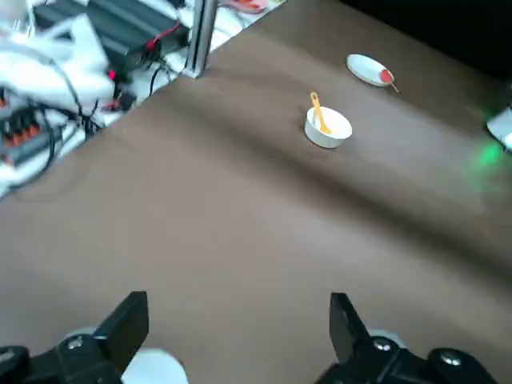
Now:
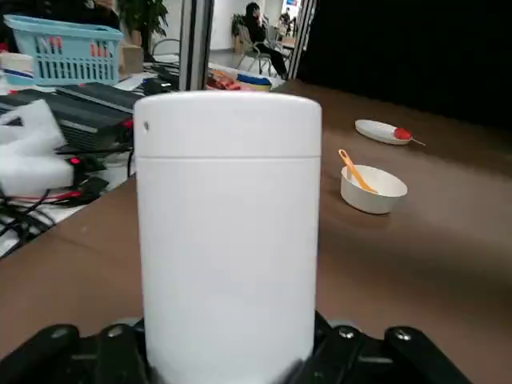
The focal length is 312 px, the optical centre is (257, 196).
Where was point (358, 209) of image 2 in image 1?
[313, 142]
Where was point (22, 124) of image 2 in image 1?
[71, 38]
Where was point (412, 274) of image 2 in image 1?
[328, 192]
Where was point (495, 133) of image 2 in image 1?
[484, 82]
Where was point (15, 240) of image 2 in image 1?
[85, 133]
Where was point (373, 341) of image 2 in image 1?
on the gripper
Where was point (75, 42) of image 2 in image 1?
out of view
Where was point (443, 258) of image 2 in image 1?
[356, 186]
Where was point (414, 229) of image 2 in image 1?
[348, 163]
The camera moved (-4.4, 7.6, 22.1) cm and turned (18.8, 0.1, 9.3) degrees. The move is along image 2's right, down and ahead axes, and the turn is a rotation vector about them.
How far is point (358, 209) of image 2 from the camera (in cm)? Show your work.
Match in image 1: (313, 142)
Lens distortion: small
With the camera's turn undone = (313, 142) rotated by (-18.8, -0.1, -9.3) degrees = (311, 237)
Disparity in x = 311 - 358 = -47 px
Pixels from centre = 311 - 257 = 54 px
Depth = (focal length * move right - pixels from centre * move ahead) / disparity = (312 * (-4.4) - 54 * 22.1) / (-47) = (-1372.8 - 1193.4) / (-47) = -2566.2 / (-47) = 54.6 cm
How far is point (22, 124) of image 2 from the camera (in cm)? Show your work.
Match in image 1: (71, 38)
Lens distortion: small
With the camera's turn undone = (71, 38) rotated by (-18.8, -0.1, -9.3) degrees = (73, 180)
Disparity in y = 180 - 124 = 56 px
Pixels from centre = 180 - 196 = -16 px
Depth = (focal length * move down - pixels from centre * move ahead) / disparity = (312 * 7.6 - (-16) * 22.1) / 56 = (2371.2 - (-353.6)) / 56 = 2724.8 / 56 = 48.7 cm
